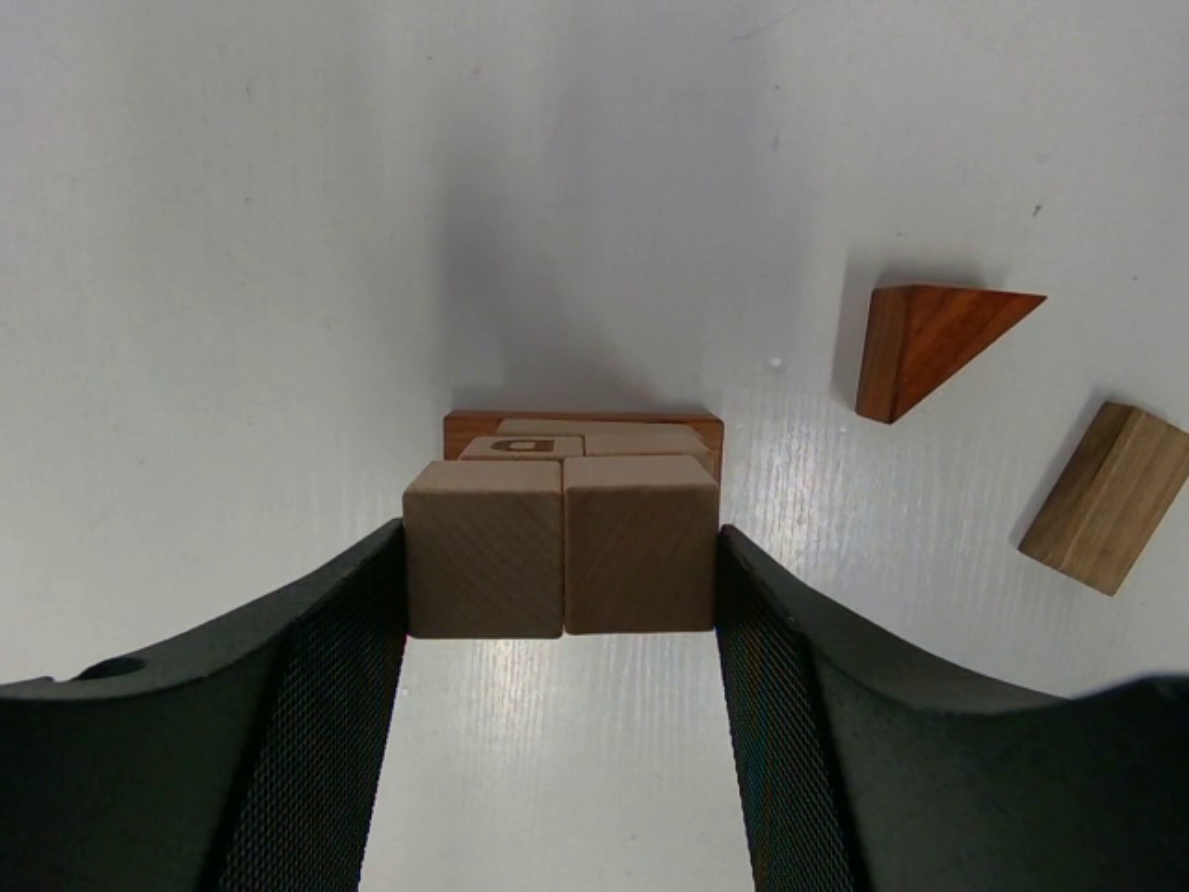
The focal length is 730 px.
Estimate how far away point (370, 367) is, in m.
0.240
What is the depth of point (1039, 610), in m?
0.262
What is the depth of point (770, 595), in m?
0.103
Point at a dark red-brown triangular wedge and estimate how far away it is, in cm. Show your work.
Location: (926, 329)
Opposite edges: (896, 288), (961, 367)
Size in the image = sqrt((961 - 896)^2 + (367 - 288)^2) = 102 px
True size: about 3.0 cm
Distance from the camera = focal length * true size / size in the image = 730 * 3.0 / 102 = 21.5 cm
